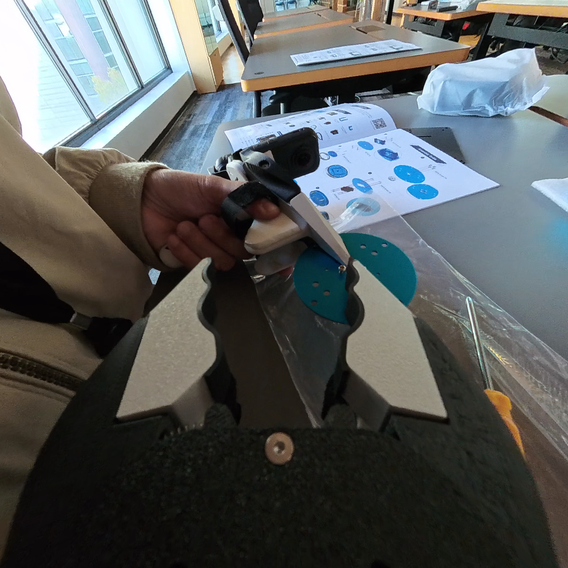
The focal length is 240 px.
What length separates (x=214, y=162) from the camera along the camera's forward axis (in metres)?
0.42

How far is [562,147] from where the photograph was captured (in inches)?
12.93

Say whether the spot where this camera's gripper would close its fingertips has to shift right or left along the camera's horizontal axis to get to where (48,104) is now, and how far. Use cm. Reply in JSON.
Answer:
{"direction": "left", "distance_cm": 178.0}

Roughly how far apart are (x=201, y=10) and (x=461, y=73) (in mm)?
5217

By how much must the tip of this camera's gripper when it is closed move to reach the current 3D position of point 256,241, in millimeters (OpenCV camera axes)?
(-19, -16, 20)

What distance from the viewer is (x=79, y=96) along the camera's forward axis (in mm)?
2004

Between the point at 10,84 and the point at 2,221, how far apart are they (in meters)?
2.54

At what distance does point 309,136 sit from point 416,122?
31.6 cm

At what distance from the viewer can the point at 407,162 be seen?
345 millimetres

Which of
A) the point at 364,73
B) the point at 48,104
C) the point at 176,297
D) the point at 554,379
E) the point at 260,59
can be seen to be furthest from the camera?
the point at 48,104

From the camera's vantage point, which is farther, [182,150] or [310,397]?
[182,150]

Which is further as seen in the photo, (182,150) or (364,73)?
(182,150)

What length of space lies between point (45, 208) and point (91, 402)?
158mm

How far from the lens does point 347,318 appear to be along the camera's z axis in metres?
0.11

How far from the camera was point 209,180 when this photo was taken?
0.629 feet

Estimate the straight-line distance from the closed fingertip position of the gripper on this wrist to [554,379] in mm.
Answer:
192

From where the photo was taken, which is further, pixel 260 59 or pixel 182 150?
pixel 182 150

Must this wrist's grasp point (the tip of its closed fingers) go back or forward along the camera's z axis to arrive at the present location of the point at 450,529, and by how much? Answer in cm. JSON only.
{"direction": "back", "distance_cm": 11.3}

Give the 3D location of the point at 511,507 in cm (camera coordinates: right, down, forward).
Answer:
(4.3, 4.2, 4.5)

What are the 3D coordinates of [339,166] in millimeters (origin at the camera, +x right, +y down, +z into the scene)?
(84, -176, 359)

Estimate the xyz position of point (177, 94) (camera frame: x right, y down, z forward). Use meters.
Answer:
(-1.453, -2.600, 3.265)

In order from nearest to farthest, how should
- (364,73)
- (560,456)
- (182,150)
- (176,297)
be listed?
(176,297) < (560,456) < (364,73) < (182,150)

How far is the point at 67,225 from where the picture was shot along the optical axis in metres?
0.17

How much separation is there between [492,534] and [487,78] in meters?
0.59

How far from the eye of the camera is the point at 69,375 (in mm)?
153

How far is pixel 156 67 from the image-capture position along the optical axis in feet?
10.89

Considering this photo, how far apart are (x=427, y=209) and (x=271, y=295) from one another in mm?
211
